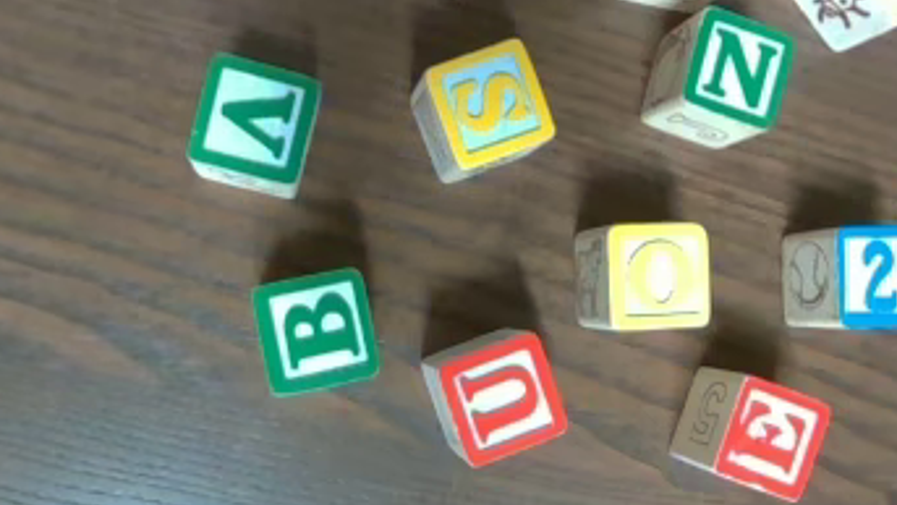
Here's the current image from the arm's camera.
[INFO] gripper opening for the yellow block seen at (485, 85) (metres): 0.029
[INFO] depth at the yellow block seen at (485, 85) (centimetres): 23.5
